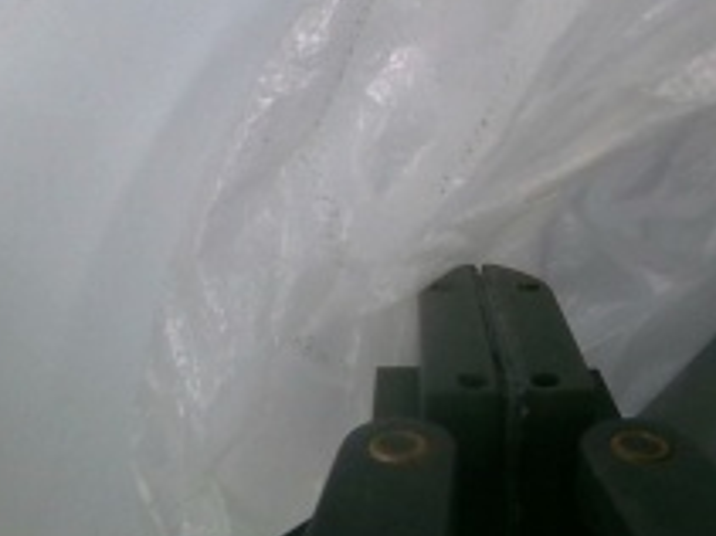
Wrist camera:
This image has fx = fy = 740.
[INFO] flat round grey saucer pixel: Not visible.
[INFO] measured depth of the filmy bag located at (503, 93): 10.5 centimeters.
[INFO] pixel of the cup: Not in frame.
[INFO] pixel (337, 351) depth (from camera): 10.8 centimeters.
